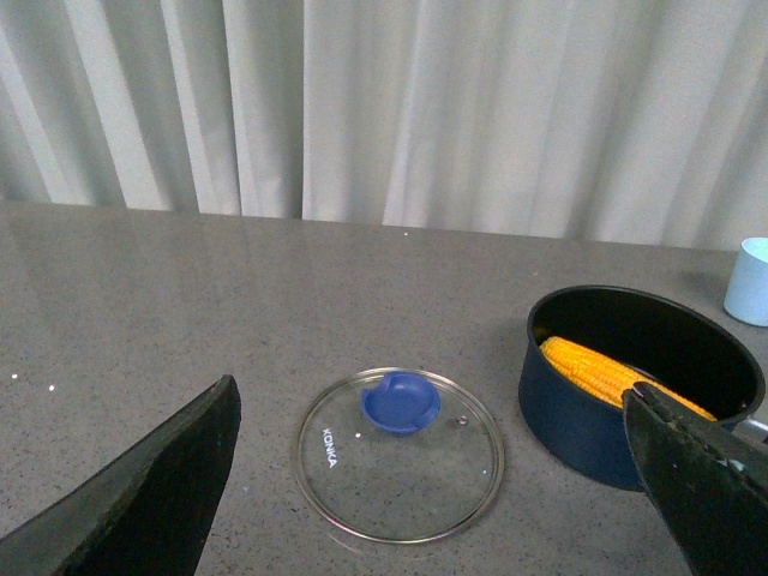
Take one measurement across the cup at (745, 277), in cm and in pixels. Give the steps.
Real size: about 9.6 cm
Opposite edges: (745, 239), (745, 322)
Size in pixels = 322 - 239 = 83 px
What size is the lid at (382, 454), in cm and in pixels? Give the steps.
Real size: about 16.5 cm
Opposite edges: (295, 446), (503, 465)
Size in pixels = sqrt((503 - 295)^2 + (465 - 446)^2) = 209 px
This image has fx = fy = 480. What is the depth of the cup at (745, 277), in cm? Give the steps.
Depth = focal length * real size / size in pixels = 480 * 9.6 / 83 = 55.5 cm
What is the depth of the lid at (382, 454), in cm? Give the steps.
Depth = focal length * real size / size in pixels = 480 * 16.5 / 209 = 37.9 cm
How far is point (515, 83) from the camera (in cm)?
61.6
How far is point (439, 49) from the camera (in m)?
0.605
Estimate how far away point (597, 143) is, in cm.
66.4
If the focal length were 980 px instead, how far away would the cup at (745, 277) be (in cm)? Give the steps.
Depth = focal length * real size / size in pixels = 980 * 9.6 / 83 = 113.3 cm
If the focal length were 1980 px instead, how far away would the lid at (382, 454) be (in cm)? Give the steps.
Depth = focal length * real size / size in pixels = 1980 * 16.5 / 209 = 156.3 cm
